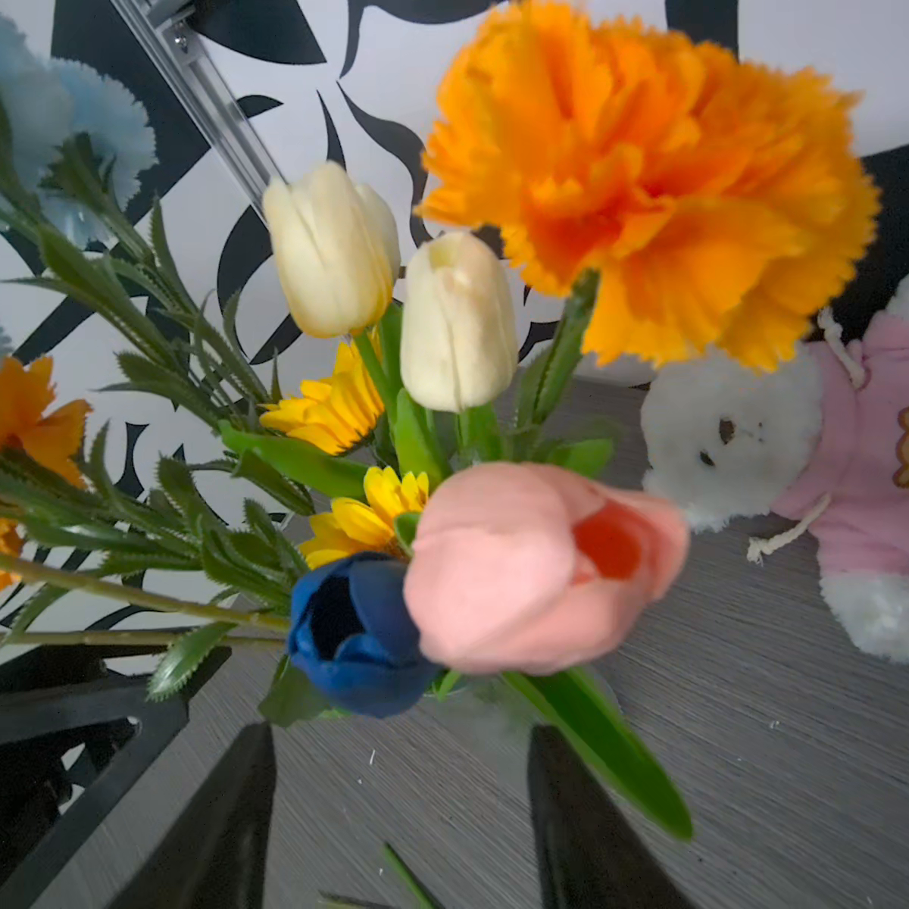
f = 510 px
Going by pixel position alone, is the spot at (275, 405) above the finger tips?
Yes.
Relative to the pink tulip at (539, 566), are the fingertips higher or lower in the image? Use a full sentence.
In the image, the fingertips appear lower than the pink tulip at (539, 566).
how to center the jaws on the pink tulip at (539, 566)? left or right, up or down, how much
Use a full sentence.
You point straight at the pink tulip at (539, 566) after moving 0.6 inches to the right and 1.8 inches up.
